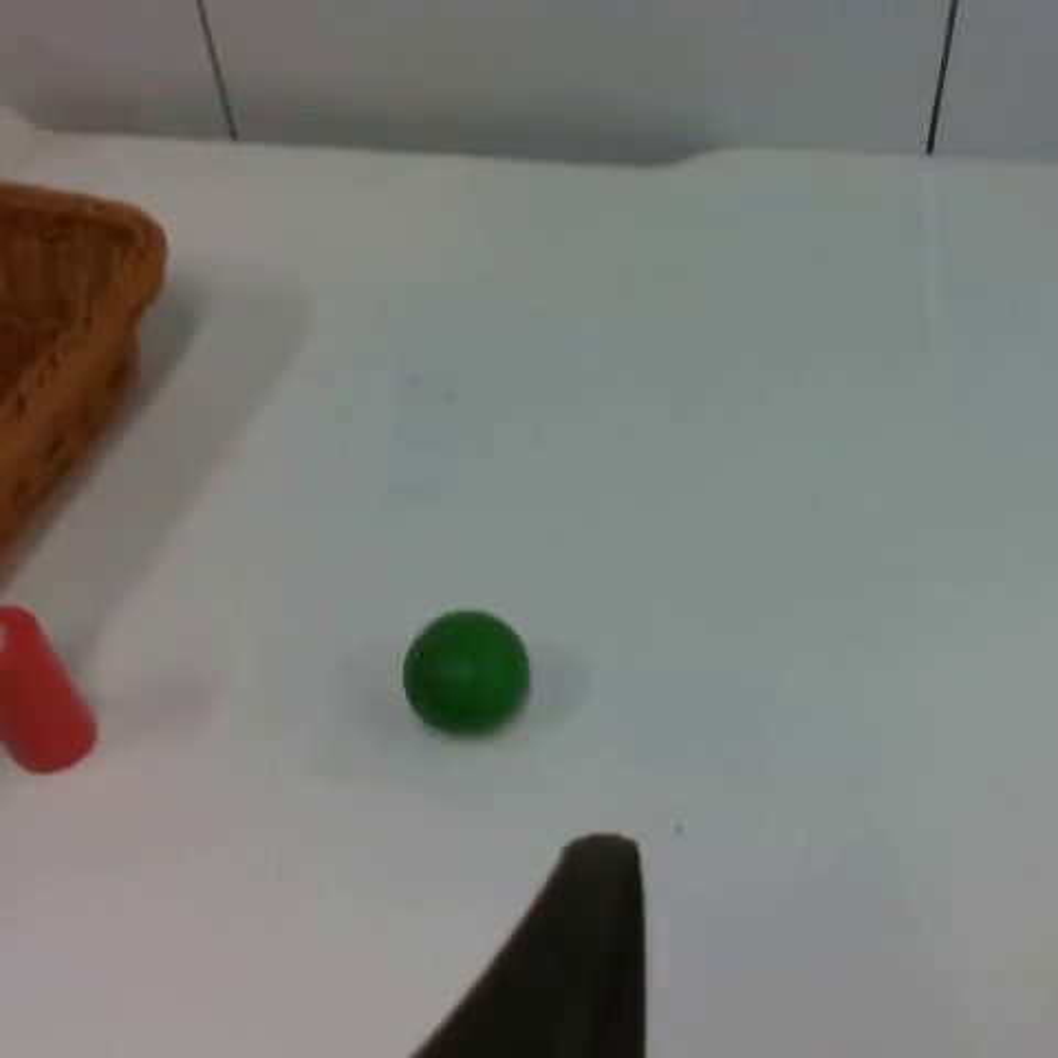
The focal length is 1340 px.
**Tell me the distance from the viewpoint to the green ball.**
I'd estimate 46.6 cm.

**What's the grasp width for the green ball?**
The green ball: about 4.3 cm.

